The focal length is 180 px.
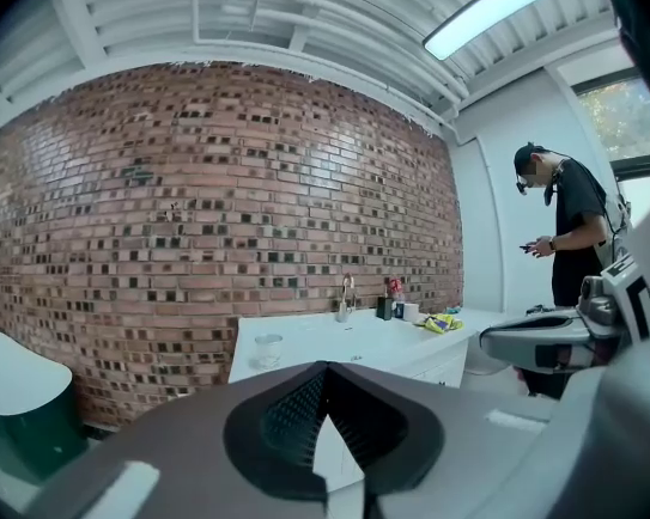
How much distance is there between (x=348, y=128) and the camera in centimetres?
108.6

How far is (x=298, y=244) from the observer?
90.1 centimetres

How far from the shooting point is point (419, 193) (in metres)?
1.291

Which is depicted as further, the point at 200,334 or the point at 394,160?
the point at 394,160

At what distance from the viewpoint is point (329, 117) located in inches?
40.88

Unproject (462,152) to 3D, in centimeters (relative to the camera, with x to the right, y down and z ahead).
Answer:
(140.6, -113.1, 146.4)

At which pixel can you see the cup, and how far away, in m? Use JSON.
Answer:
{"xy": [265, 348], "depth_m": 0.414}

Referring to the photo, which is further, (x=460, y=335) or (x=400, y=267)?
(x=400, y=267)

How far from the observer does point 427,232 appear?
1290 millimetres

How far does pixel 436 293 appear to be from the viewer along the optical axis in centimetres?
128.8

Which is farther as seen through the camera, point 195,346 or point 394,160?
point 394,160

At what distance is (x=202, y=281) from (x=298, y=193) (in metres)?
0.637

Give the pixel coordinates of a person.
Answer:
(571, 226)

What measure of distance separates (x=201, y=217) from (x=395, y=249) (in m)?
1.113

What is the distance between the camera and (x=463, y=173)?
147.9cm

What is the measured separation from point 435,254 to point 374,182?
74.1 centimetres

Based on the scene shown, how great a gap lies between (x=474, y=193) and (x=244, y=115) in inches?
77.09

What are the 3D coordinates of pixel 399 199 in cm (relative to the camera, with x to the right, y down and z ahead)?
(51.7, -42.9, 119.1)

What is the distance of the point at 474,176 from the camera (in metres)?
1.383
